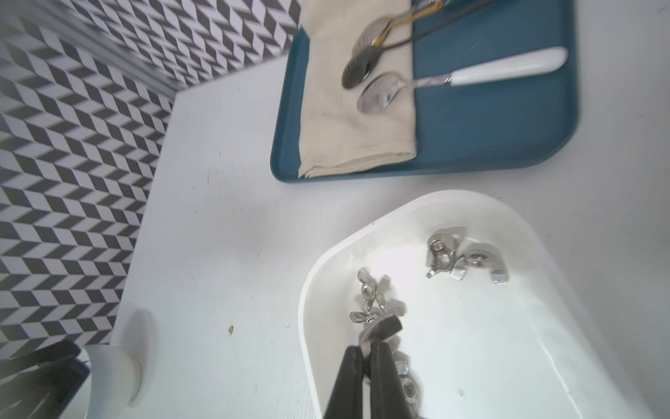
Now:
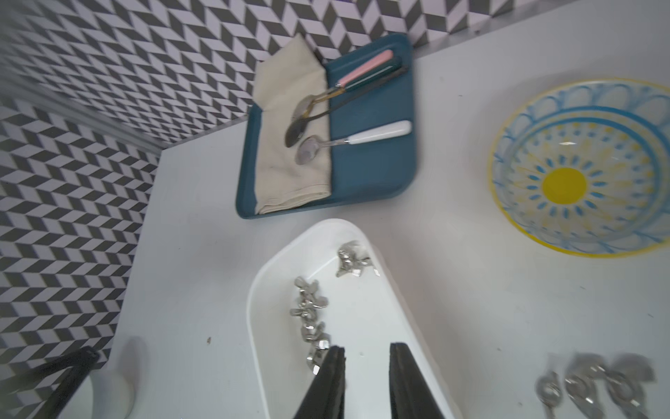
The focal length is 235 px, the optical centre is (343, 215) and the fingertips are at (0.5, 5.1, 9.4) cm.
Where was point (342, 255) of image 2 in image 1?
[435, 247]
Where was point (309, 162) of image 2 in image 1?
[380, 109]
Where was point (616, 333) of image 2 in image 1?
out of view
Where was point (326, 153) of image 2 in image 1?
[409, 97]
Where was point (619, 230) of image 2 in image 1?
out of view
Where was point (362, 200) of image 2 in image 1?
[468, 168]
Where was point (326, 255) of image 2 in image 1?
[408, 243]
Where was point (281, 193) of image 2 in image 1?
[339, 151]
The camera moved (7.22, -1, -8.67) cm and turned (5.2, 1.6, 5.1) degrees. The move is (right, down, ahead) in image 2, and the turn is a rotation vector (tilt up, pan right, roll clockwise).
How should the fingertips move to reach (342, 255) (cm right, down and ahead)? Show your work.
Match in image 1: (435, 247)
Lens distortion: small
Without the rotation = (435, 247) rotated by (-5.2, -1.6, -5.1) degrees = (432, 260)
Disparity in x = 432 - 342 = 90 px
Pixels from centre = 432 - 343 = 89 px
Depth = (focal length * move right - pixels from centre * move ahead) / disparity = (235 * 7.22 - 89 * (-8.67)) / 90 = (1696.7 - (-771.63)) / 90 = 2468.33 / 90 = 27.4 cm
Right of the camera ~ -0.1 cm
Down from the camera ~ 4.4 cm
Offset = (right, down, depth) - fingertips = (-0.1, 4.4, 27.4) - (0.5, 5.1, 9.4) = (-0.6, -0.7, 18.0) cm
Between the fingers? no
